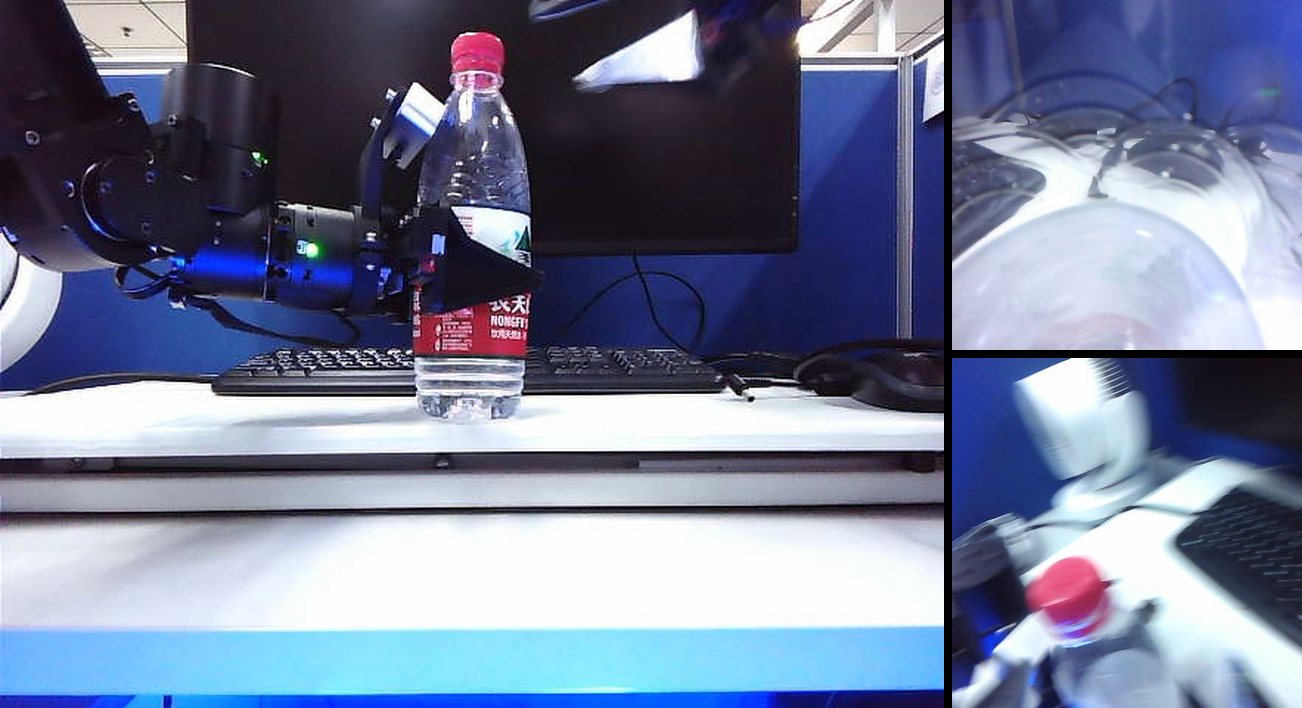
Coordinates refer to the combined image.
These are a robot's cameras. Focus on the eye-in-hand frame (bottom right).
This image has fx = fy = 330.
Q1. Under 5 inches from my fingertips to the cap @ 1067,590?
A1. yes

